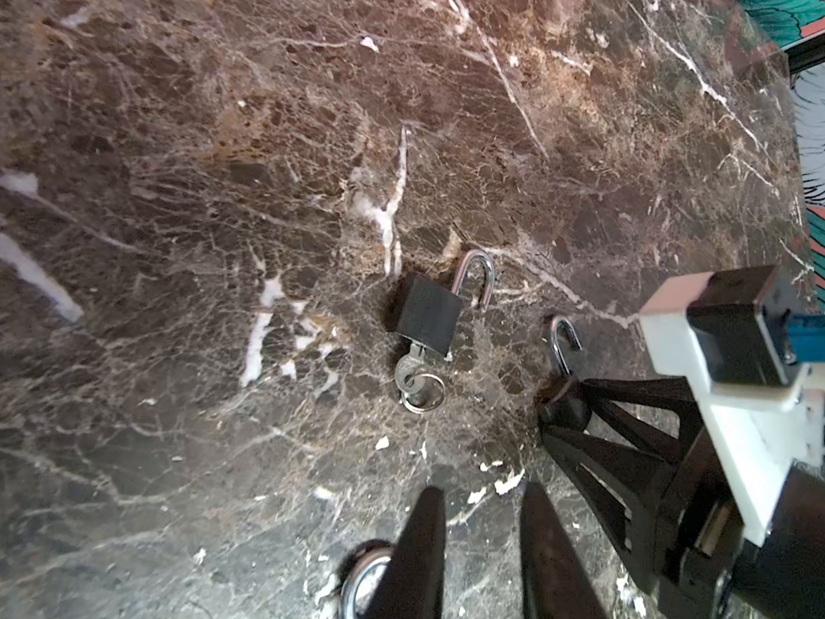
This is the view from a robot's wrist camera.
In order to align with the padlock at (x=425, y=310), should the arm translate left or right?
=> Going by the photo, left.
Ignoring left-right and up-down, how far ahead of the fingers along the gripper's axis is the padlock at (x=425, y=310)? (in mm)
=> 112 mm along the approach axis.
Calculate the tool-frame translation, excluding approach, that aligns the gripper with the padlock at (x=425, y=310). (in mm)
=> It's 21 mm left and 28 mm down in the gripper's frame.
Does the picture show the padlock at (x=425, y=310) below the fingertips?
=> No.
